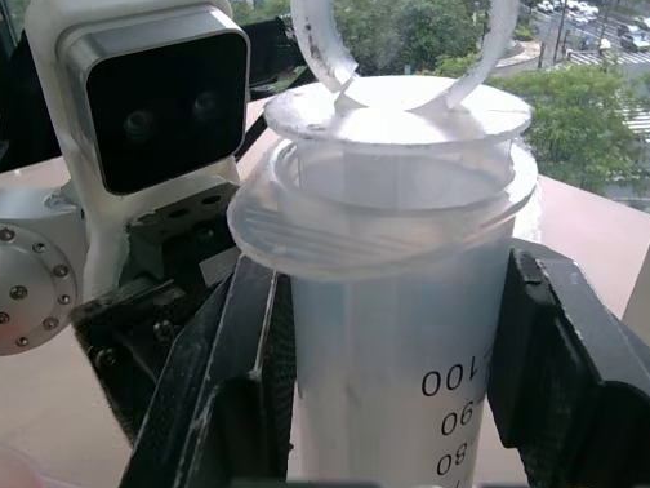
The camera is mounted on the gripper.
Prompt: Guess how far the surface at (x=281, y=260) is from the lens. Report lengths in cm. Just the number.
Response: 7.1

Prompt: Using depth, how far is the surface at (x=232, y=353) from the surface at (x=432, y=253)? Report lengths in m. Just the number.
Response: 0.028

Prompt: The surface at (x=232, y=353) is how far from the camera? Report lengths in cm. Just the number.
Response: 6.3

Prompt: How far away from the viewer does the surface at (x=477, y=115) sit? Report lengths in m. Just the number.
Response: 0.073

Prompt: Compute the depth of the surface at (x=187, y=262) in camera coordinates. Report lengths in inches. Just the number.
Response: 5.6

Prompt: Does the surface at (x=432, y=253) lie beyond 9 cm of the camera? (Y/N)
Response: N

